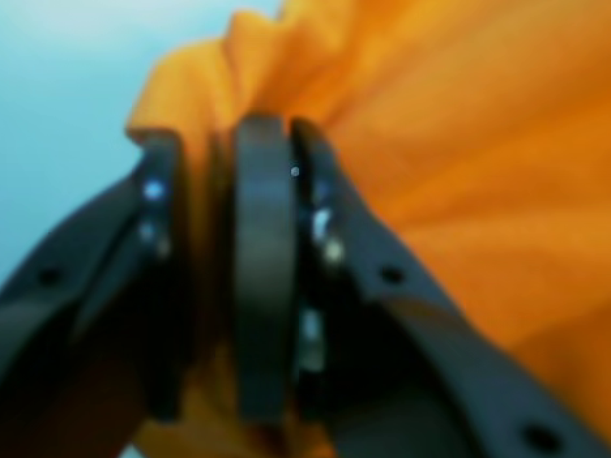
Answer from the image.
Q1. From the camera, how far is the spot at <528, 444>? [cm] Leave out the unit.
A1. 6.5

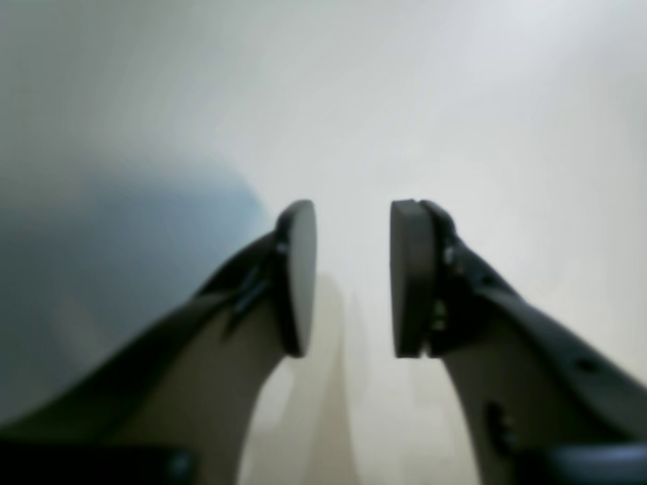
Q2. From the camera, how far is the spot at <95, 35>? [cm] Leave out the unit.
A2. 20.5

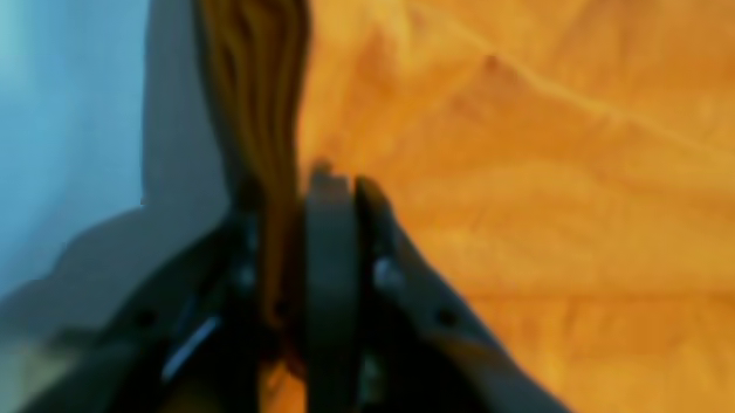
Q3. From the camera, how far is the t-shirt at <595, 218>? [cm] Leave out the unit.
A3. 16.4

